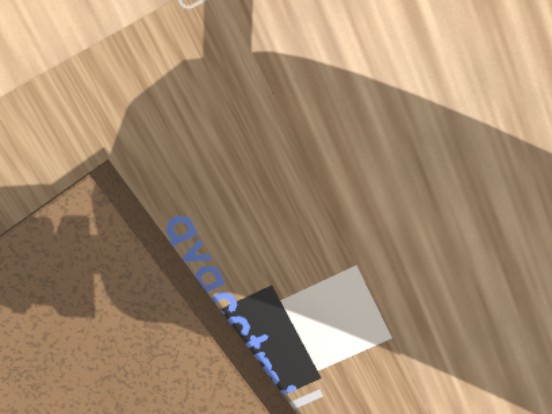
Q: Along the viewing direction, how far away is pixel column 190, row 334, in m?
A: 0.207
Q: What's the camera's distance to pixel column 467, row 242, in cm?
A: 23.3
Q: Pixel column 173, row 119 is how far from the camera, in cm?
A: 21.8
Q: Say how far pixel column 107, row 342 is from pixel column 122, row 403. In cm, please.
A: 2.3
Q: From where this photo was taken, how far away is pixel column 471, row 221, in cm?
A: 23.2
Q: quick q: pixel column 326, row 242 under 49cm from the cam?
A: Yes
